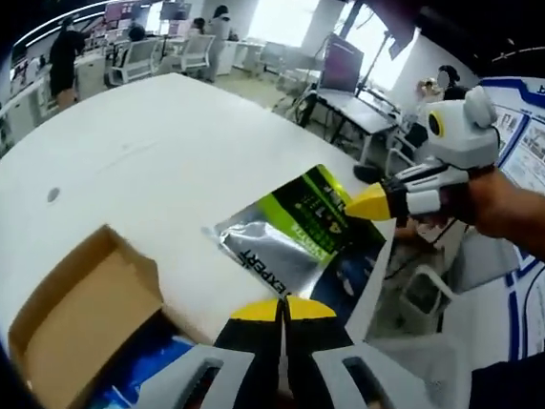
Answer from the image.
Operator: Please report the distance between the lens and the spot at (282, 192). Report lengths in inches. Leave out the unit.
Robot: 7.2
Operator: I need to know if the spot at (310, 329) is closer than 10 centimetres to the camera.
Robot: yes
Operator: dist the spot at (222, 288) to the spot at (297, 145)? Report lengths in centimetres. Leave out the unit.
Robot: 42.7
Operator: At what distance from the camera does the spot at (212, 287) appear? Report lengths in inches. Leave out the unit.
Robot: 9.5
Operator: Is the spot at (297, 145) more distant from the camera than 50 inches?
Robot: no
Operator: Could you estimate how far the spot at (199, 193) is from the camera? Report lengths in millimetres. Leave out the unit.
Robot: 342
